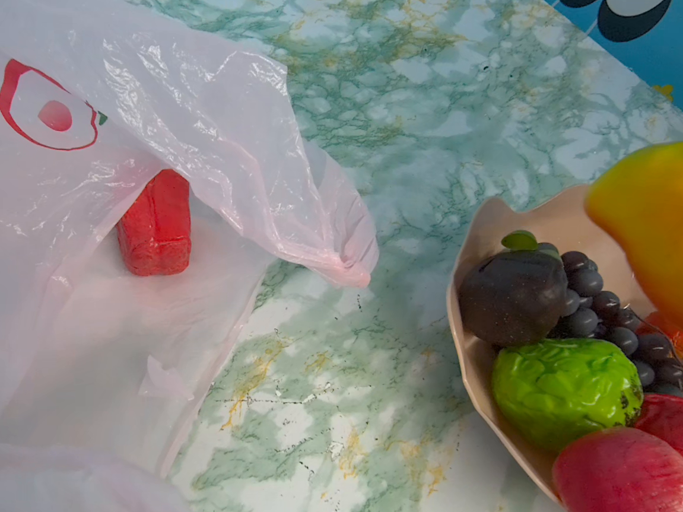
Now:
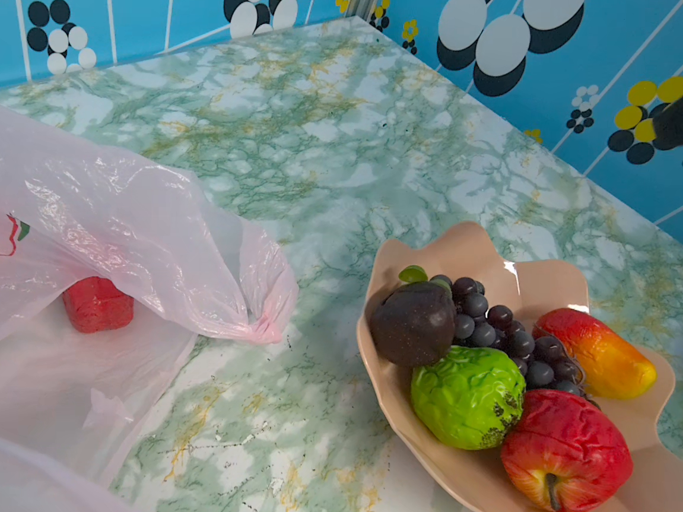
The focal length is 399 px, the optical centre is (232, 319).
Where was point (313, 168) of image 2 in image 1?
[399, 113]
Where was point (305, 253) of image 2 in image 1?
[384, 207]
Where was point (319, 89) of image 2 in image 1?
[413, 21]
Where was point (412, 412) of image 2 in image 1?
[490, 394]
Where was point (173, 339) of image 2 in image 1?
[236, 287]
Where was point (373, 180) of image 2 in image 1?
[467, 131]
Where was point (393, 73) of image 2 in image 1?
[501, 7]
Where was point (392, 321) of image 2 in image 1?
[491, 292]
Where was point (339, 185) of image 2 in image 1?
[428, 134]
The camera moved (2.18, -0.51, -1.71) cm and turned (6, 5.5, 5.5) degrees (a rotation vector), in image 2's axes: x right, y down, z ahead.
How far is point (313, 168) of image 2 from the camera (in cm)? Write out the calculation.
Same point in image 1: (399, 113)
Lens distortion: small, but non-square pixels can throw off triangulation
Estimated depth ≈ 47.8 cm
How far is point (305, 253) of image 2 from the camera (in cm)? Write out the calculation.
Same point in image 1: (384, 207)
Lens distortion: small, but non-square pixels can throw off triangulation
Estimated depth ≈ 40.5 cm
